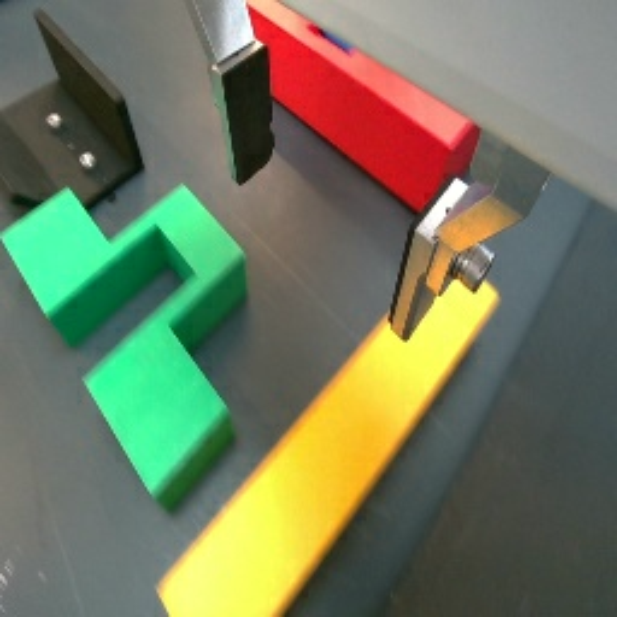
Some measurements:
Q1. depth of pixel 51,533
(A) 351 millimeters (B) 186 millimeters
A1. B

Q2. how far between pixel 30,273 and pixel 184,44
(A) 139 millimeters (B) 242 millimeters
A2. B

Q3. Pixel 30,273 is how far from the camera?
(A) 29 millimeters (B) 57 millimeters (C) 214 millimeters (D) 110 millimeters
A3. C

